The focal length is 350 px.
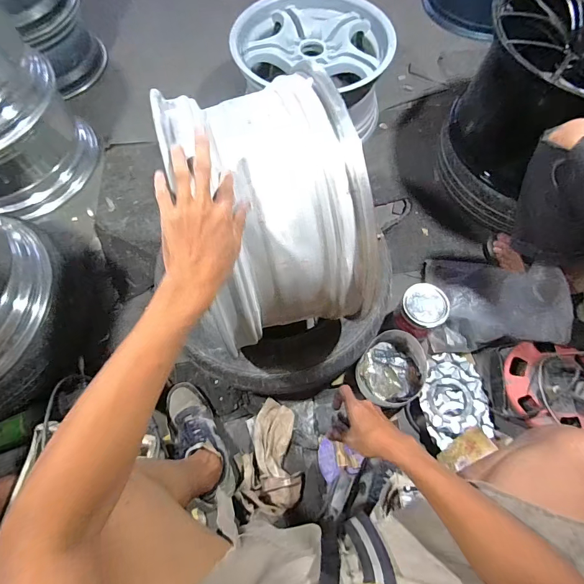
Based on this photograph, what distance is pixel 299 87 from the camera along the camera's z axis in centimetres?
51.7

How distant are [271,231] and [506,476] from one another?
467mm

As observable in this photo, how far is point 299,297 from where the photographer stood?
0.530m

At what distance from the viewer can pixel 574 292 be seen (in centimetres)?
87.4

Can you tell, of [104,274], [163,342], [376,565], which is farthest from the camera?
[104,274]

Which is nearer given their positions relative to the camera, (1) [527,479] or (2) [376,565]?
(2) [376,565]

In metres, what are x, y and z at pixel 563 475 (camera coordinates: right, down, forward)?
(0.347, 0.235, 0.452)

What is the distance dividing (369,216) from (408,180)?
69.8 cm

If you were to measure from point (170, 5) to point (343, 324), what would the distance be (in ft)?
5.824

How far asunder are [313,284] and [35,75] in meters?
0.995

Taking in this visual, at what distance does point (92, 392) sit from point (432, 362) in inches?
29.15

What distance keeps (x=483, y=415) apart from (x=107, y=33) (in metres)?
1.998

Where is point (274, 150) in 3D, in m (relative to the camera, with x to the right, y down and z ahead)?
(-0.024, -0.189, 0.473)

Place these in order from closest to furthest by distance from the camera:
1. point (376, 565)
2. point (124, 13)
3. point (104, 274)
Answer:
point (376, 565), point (104, 274), point (124, 13)

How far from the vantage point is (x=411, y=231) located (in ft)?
3.310

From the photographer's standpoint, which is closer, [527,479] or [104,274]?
[527,479]

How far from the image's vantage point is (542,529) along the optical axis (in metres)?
0.426

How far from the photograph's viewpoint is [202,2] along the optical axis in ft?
5.362

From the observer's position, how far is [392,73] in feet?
4.129

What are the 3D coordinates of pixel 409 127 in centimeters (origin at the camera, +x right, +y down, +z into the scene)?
(37.9, -53.1, 114.2)

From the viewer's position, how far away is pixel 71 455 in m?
0.276

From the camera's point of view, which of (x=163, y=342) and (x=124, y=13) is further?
(x=124, y=13)

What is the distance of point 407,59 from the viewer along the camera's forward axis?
128.7cm
